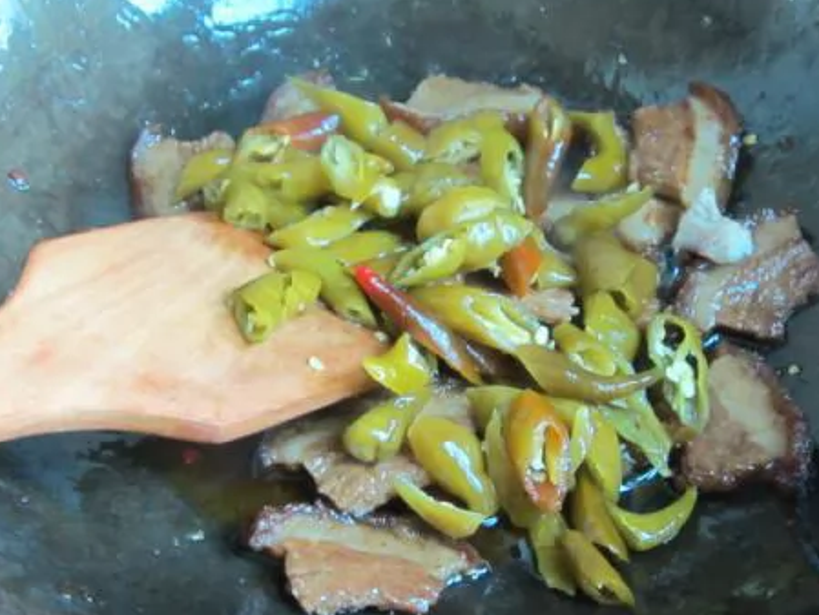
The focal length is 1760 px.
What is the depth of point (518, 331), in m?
0.51
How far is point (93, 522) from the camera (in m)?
0.48
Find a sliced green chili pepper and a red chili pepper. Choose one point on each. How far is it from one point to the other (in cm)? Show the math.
Sliced green chili pepper: at (579, 376), depth ≈ 49.0 cm
Red chili pepper: at (418, 323), depth ≈ 50.3 cm
Gap in the image plane ≈ 4.7 cm
Depth gap = 50.3 − 49.0 = 1.3 cm
Straight-line distance = √(gap in the image plane² + depth gap²) = √(4.7² + 1.3²) = 4.9 cm
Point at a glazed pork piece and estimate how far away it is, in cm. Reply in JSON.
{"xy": [360, 559], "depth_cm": 47.7}
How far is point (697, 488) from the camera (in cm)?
49.9
